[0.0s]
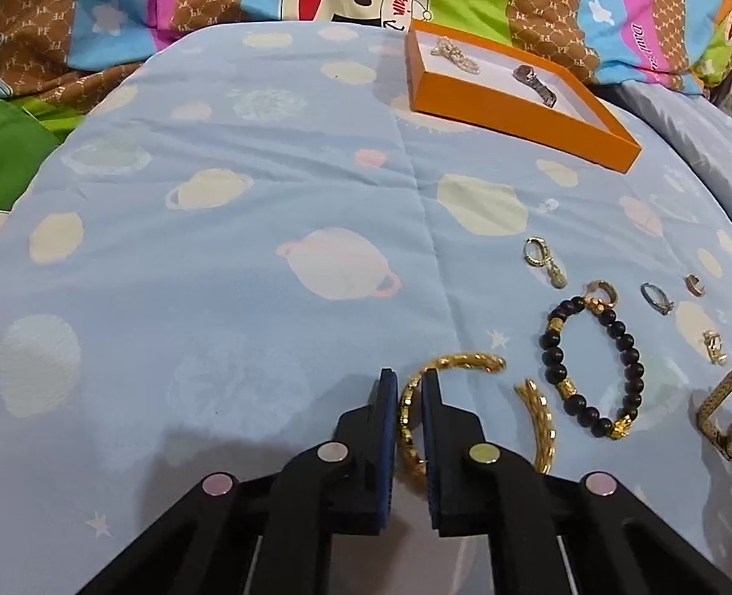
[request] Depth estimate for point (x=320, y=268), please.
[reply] roughly 156 mm
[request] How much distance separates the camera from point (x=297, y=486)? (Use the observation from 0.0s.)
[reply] roughly 69 mm
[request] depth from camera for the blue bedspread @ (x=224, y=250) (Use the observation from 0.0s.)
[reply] roughly 154 mm
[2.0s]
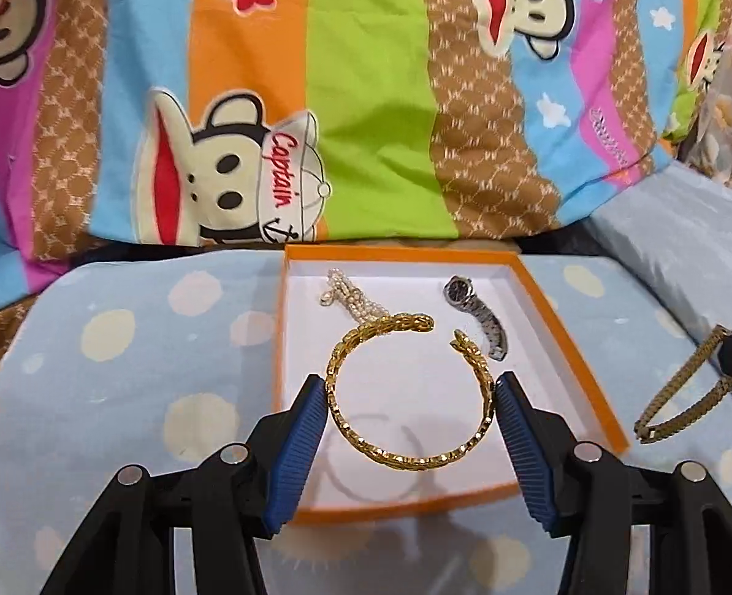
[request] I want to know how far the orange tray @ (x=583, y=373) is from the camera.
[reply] roughly 230 mm
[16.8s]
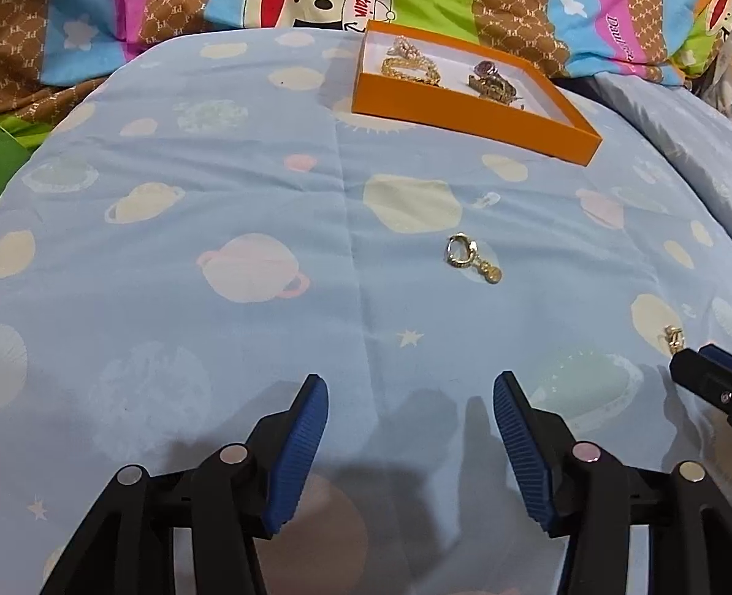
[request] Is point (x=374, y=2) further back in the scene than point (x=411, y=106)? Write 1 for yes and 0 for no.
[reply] 1
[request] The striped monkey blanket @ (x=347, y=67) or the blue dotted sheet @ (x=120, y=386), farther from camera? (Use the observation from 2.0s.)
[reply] the striped monkey blanket
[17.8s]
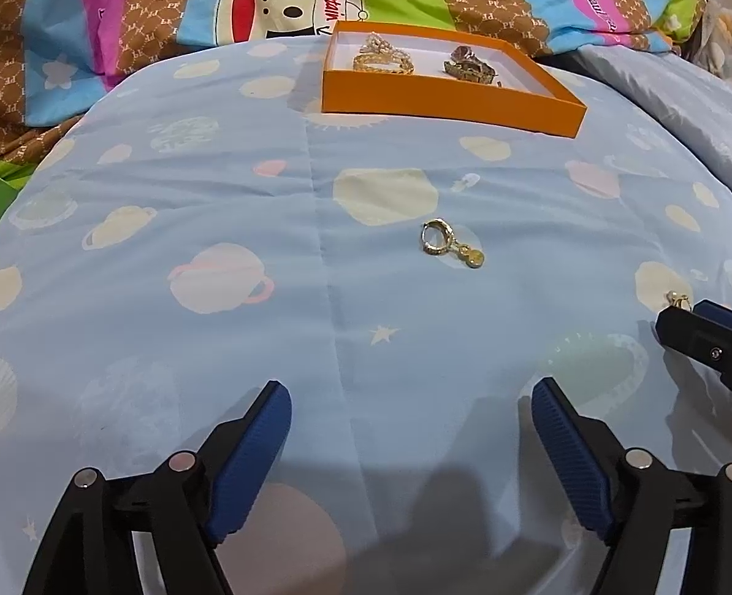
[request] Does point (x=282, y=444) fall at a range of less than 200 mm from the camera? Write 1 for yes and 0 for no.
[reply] 1
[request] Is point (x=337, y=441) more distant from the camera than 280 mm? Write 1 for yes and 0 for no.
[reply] 0
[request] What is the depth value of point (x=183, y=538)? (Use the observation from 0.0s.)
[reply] roughly 57 mm
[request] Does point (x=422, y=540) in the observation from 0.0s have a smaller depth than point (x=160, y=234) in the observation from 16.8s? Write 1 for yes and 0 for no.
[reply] 1
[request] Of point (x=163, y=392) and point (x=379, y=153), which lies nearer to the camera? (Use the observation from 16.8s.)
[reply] point (x=163, y=392)
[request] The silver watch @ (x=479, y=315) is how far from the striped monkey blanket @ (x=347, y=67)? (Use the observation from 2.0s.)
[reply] roughly 296 mm
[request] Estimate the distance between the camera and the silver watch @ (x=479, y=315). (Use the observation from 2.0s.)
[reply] roughly 297 mm
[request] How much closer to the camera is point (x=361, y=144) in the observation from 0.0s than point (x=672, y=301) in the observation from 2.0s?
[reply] 104 mm
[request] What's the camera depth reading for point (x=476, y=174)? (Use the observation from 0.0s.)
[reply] roughly 214 mm
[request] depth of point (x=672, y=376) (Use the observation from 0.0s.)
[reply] roughly 147 mm
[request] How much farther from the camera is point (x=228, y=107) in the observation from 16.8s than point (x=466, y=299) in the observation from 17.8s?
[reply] 84 mm
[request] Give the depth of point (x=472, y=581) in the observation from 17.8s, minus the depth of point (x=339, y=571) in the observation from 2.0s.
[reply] -67 mm
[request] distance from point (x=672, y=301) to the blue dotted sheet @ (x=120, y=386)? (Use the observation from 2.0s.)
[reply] roughly 518 mm
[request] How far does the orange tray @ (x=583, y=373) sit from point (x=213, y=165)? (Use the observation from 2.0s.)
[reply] roughly 365 mm
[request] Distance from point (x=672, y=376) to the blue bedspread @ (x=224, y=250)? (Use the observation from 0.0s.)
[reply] roughly 229 mm
